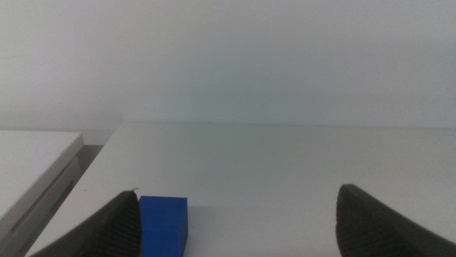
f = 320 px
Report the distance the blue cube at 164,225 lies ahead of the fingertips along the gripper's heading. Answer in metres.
Approximately 0.155m.
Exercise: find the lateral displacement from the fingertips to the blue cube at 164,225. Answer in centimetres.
6.4cm to the left.
